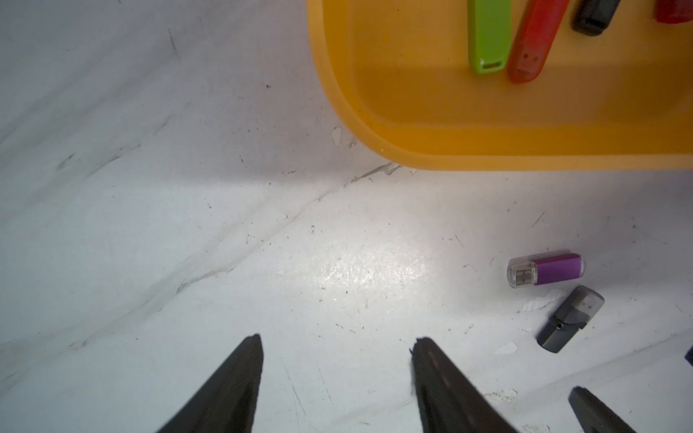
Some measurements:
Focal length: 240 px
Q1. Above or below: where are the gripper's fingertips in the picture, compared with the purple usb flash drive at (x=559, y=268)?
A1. Below

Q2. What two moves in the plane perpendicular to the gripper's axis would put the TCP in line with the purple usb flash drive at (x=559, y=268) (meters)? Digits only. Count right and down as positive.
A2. 0.154, 0.022

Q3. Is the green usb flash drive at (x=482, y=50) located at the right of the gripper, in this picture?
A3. Yes

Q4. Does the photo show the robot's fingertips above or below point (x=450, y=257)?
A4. Below

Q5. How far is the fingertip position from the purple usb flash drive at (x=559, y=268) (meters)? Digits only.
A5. 0.172

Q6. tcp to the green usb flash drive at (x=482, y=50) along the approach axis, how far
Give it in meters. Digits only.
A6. 0.095

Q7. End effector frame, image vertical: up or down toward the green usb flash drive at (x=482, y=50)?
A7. up

